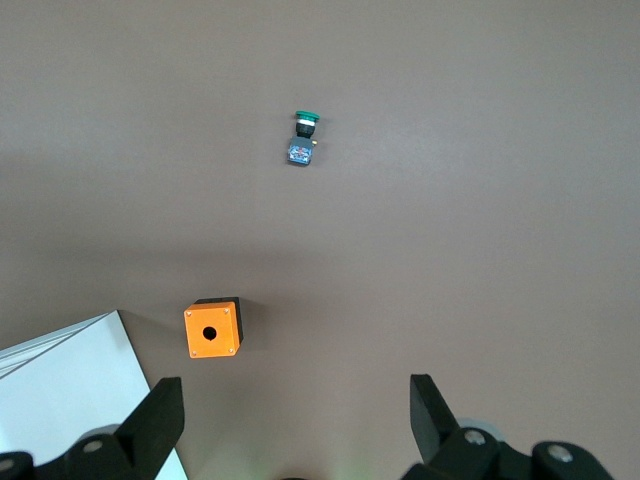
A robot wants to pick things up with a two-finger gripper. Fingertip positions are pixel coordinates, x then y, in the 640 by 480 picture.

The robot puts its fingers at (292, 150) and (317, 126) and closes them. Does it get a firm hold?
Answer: No

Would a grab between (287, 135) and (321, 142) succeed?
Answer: Yes

